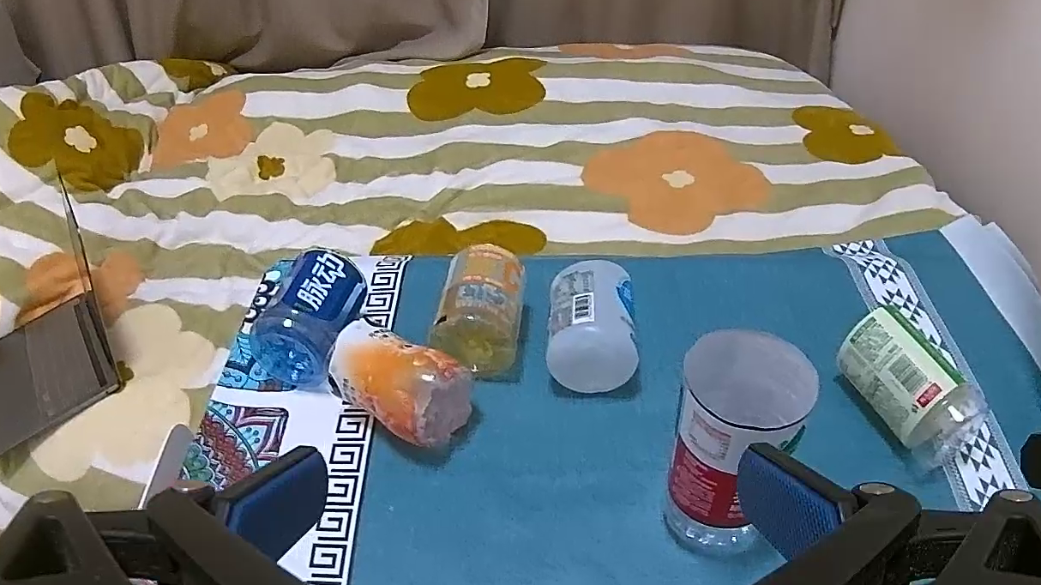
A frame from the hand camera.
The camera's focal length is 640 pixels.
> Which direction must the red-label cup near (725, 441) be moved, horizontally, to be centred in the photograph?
left
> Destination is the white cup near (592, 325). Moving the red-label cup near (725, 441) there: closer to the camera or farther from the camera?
farther
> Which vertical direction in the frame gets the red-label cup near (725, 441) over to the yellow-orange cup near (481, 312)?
up
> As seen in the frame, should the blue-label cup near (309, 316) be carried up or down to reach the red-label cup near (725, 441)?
down
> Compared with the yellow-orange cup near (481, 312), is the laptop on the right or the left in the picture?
left
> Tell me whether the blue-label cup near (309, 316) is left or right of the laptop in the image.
right
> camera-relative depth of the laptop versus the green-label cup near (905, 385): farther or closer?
farther
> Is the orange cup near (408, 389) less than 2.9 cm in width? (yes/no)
No.
